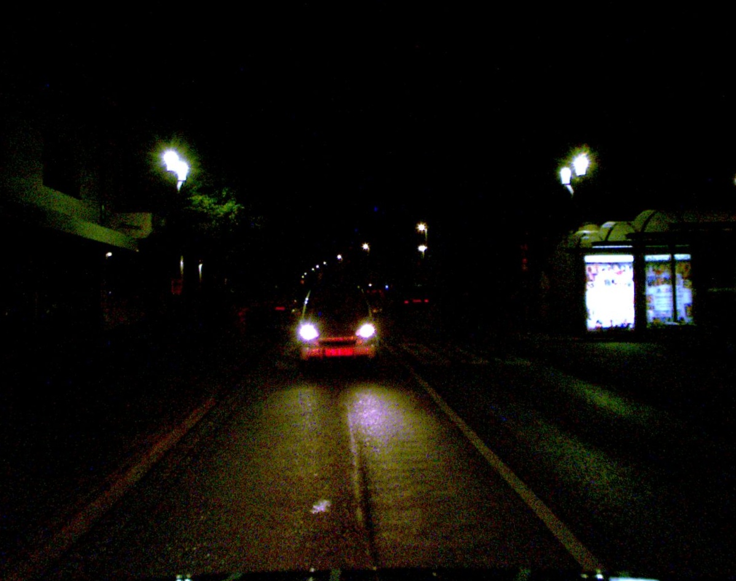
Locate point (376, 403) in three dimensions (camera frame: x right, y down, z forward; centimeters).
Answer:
(12, 160, 793)

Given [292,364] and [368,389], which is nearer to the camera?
[368,389]

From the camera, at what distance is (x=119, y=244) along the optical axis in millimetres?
16552

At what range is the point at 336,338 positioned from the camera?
390 inches

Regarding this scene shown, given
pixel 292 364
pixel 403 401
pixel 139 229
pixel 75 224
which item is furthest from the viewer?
pixel 139 229

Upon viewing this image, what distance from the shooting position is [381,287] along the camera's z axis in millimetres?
63081

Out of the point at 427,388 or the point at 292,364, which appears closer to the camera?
the point at 427,388

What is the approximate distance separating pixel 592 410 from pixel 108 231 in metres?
16.0

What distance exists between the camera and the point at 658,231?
11140 millimetres

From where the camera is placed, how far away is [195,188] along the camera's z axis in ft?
56.8

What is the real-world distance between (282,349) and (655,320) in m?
13.2

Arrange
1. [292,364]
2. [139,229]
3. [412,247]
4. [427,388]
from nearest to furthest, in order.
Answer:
1. [427,388]
2. [292,364]
3. [139,229]
4. [412,247]

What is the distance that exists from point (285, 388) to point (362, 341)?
1697 mm

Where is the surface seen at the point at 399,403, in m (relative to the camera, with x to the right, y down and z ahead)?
(0.44, 1.58, 7.88)

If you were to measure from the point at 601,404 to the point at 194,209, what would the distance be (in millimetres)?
13524

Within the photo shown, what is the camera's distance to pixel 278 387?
9.29 metres

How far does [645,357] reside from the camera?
11.9 meters

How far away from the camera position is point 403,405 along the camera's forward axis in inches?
304

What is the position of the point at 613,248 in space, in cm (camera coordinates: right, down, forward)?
(538, -92, 1260)

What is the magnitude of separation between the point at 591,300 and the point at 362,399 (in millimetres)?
8246

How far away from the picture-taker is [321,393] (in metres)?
8.63

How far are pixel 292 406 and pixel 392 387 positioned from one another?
1.98m

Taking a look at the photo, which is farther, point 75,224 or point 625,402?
point 75,224
